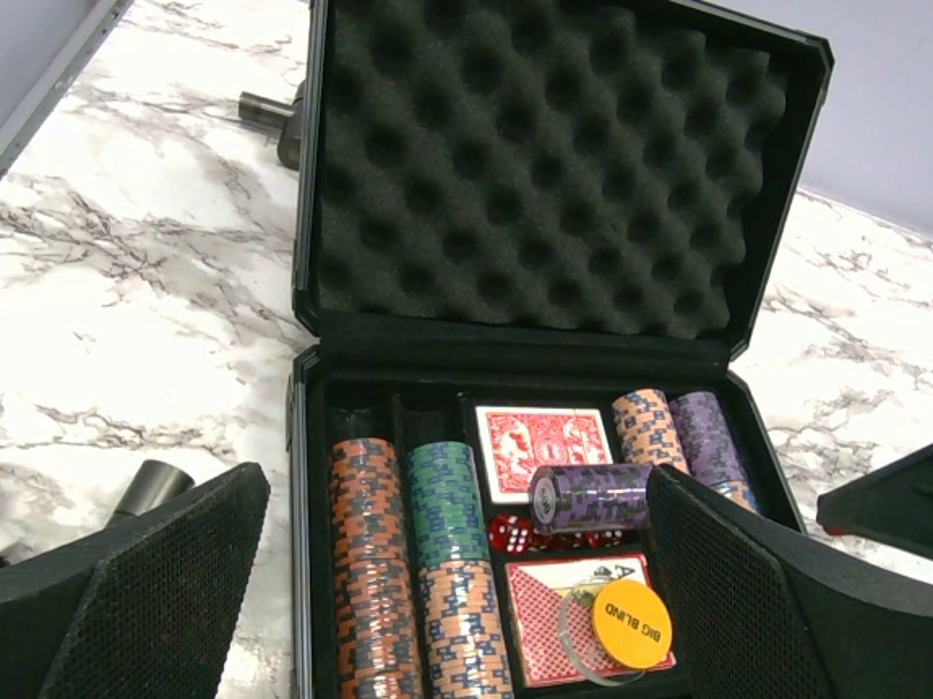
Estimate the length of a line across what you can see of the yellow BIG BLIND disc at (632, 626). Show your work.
Actual size: about 4.6 cm
Edge pixels: (632, 581), (632, 667)
Size in the image = 667 - 581 = 86 px
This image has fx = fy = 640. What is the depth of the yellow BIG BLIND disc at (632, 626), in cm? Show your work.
Distance = focal length * actual size / size in the image = 640 * 4.6 / 86 = 34.2 cm
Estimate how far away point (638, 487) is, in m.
0.366
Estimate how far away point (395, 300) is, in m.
0.381
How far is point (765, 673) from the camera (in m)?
0.088
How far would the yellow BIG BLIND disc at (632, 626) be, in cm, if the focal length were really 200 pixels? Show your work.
Distance = focal length * actual size / size in the image = 200 * 4.6 / 86 = 10.7 cm
